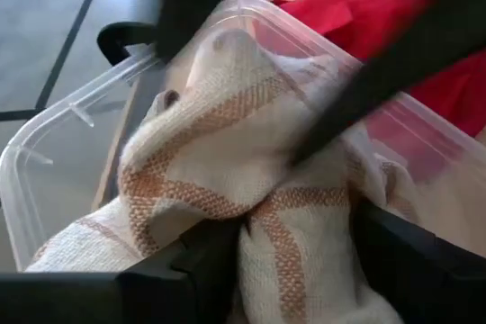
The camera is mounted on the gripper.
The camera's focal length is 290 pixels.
how should the end effector move to reach the white-checked towel located at 222,171, relative to itself
Reply in plain English.
Estimate: 0.9 in to the left, 0.9 in up and 0.6 in back.
